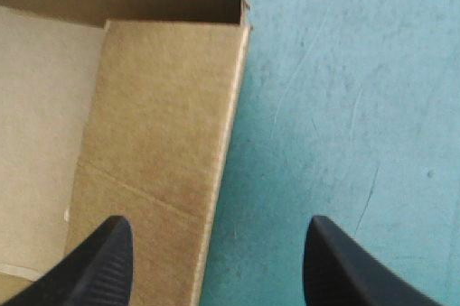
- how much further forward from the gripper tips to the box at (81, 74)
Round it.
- 19 cm
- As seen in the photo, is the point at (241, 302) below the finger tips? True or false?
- true
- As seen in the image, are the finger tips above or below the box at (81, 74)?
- below
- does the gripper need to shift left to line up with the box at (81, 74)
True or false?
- true
